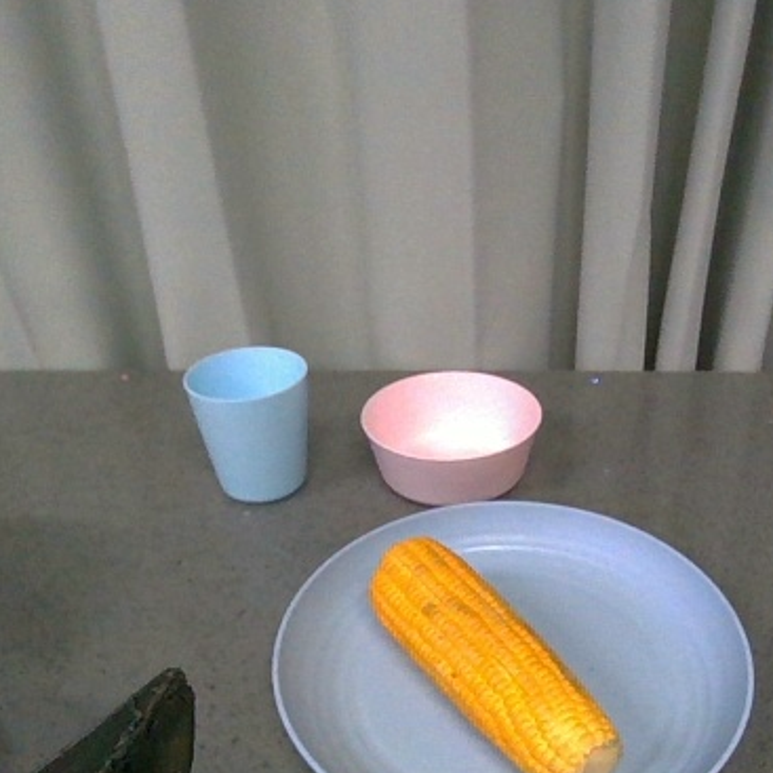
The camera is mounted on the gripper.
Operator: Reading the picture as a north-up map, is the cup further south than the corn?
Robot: no
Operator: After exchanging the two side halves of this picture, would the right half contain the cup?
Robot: yes
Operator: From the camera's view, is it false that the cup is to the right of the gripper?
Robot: yes
